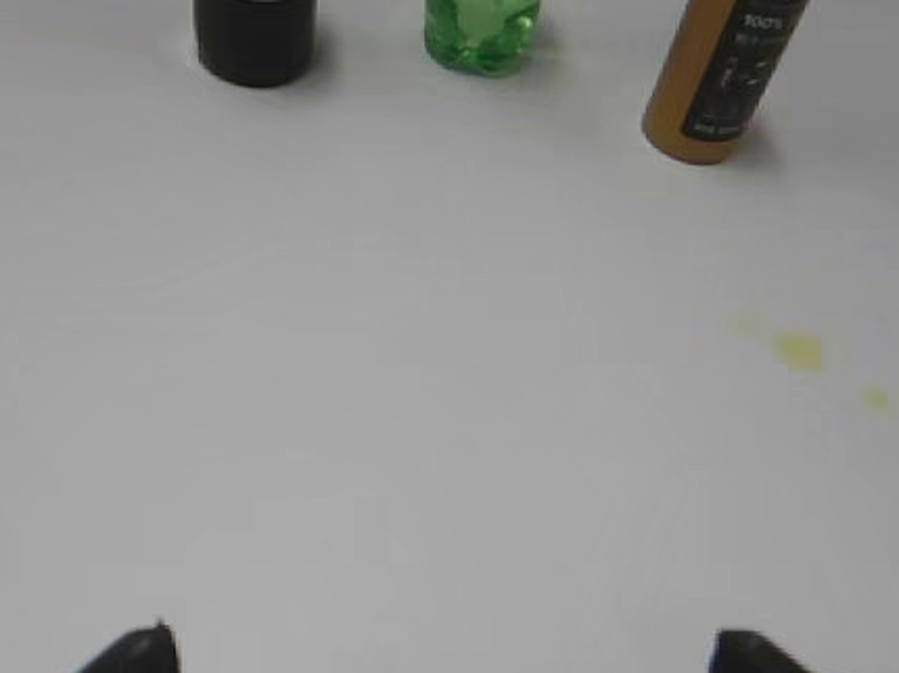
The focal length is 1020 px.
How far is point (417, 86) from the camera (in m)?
0.517
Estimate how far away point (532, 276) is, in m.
0.445
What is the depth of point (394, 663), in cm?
33.4
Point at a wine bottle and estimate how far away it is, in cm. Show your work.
Pixel: (256, 9)
Opposite edges: (195, 25), (312, 25)
Apparent span = 312 - 195 = 117 px
True span ≈ 5.5 cm
Distance from the camera = focal length × true span / apparent span = 1020 × 5.5 / 117 = 47.9 cm
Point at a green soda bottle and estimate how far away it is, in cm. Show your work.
Pixel: (483, 5)
Opposite edges: (428, 14), (536, 20)
Apparent span = √((536 - 428)² + (20 - 14)²) = 108 px
True span ≈ 5.4 cm
Distance from the camera = focal length × true span / apparent span = 1020 × 5.4 / 108 = 51.0 cm
